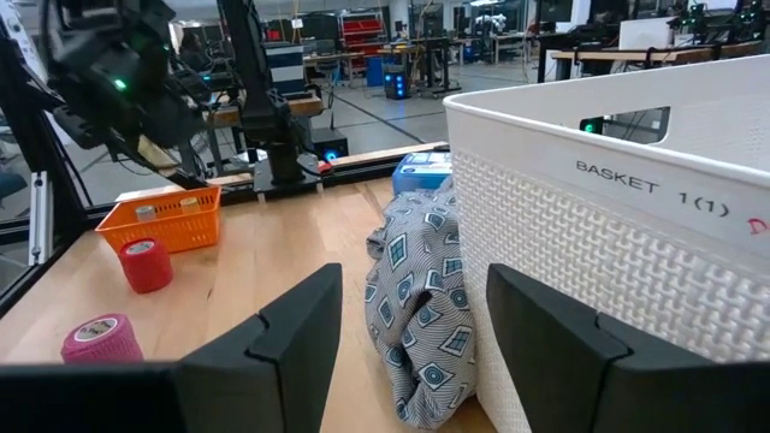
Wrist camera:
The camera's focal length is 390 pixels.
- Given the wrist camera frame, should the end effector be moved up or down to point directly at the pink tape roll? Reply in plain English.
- Needs to go down.
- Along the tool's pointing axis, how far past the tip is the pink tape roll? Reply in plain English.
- Something like 15.2 cm.
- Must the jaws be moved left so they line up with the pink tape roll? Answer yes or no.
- Yes
